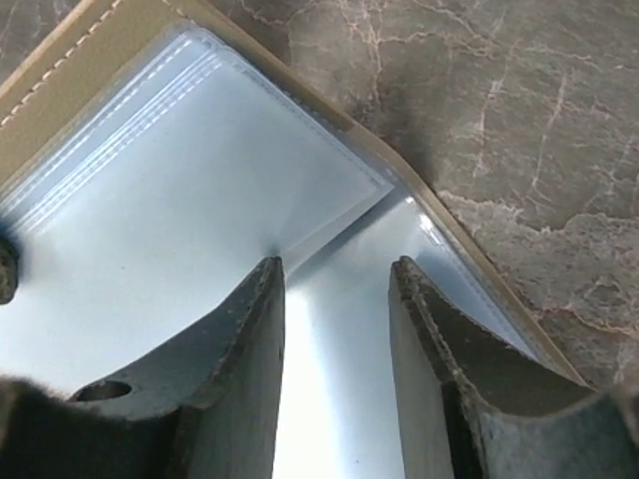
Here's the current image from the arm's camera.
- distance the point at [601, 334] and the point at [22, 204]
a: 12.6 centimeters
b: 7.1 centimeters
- a
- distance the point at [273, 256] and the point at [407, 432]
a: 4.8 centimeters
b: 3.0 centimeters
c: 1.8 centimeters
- a
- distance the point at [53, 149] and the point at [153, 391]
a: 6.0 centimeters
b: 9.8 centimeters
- a
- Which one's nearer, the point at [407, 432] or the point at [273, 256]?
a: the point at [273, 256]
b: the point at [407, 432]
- b
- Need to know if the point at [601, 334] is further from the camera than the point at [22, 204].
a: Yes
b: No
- a
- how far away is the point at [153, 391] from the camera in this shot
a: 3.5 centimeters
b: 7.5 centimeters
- b
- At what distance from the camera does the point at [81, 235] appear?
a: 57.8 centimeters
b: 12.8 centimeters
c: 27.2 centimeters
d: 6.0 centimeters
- b
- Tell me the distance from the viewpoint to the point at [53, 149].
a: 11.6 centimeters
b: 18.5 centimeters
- a
